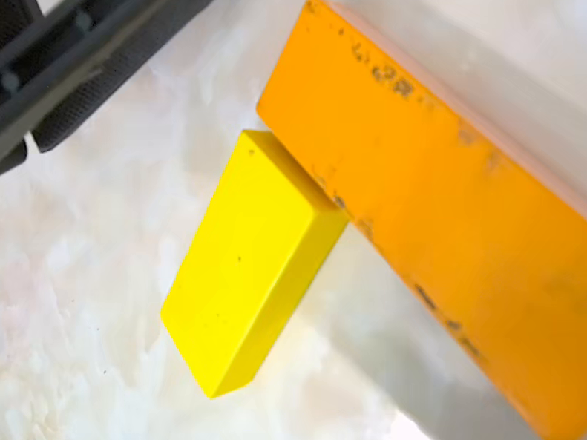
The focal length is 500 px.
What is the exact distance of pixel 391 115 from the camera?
9.1 cm

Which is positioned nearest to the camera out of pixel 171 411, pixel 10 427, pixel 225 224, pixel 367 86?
pixel 367 86

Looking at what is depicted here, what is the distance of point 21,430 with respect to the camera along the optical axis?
25.8cm

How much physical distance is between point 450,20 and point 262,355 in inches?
3.42

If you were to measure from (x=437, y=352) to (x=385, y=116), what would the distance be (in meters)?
0.05

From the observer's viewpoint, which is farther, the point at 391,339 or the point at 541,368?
the point at 391,339

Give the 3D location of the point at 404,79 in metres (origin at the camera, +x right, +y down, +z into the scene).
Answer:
(0.020, -0.024, 0.089)

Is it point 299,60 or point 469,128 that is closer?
point 469,128

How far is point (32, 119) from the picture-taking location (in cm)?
8.7

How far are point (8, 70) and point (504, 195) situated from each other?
3.19 inches

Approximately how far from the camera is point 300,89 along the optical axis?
10.6cm

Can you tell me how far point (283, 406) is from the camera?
130mm

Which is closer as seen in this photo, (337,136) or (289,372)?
(337,136)

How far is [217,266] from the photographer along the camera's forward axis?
12.4cm

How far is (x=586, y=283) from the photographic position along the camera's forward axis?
7.0 cm

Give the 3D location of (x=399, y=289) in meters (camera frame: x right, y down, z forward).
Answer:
(0.023, 0.014, 0.106)

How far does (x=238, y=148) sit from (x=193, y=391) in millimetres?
79

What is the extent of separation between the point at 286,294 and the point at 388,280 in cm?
2.5

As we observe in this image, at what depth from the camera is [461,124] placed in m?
0.08

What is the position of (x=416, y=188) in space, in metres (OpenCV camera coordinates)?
(0.022, -0.005, 0.088)

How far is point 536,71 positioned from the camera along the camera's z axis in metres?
0.09

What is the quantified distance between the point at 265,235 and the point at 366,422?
0.150 feet

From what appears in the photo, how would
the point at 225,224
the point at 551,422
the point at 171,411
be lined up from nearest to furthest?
the point at 551,422, the point at 225,224, the point at 171,411
